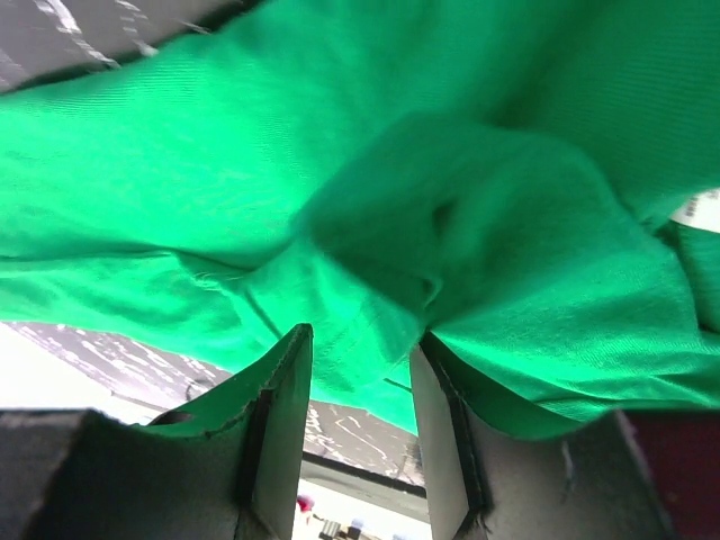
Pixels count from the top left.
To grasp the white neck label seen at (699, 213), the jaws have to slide right.
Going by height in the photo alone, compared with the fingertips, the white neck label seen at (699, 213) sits higher.
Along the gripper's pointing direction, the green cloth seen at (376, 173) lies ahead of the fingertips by 0.7 in.
